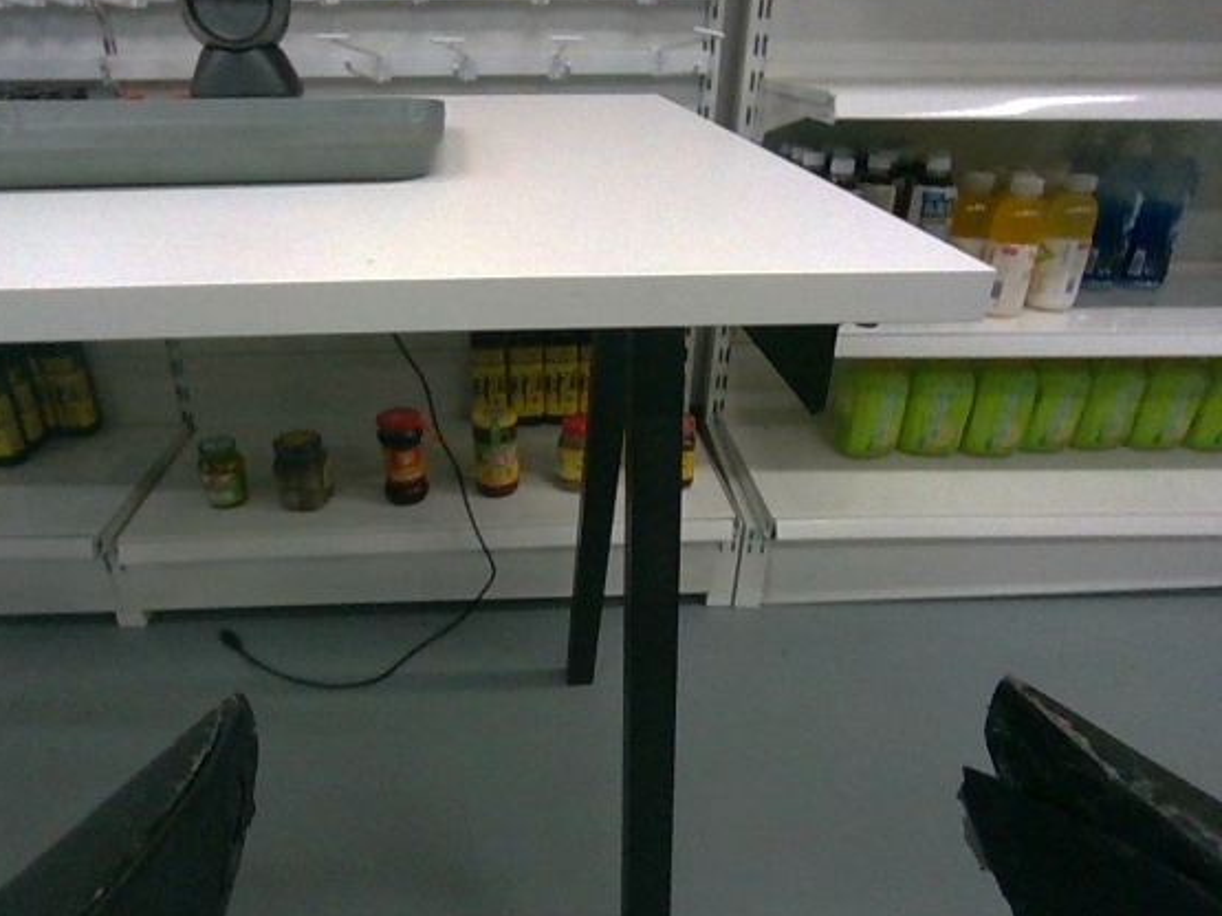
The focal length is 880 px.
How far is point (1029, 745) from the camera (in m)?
0.089
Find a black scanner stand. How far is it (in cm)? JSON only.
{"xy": [243, 27], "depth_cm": 77.8}
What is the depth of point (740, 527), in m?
1.340
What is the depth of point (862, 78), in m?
1.343
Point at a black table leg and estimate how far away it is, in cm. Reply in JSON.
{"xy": [650, 677], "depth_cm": 65.8}
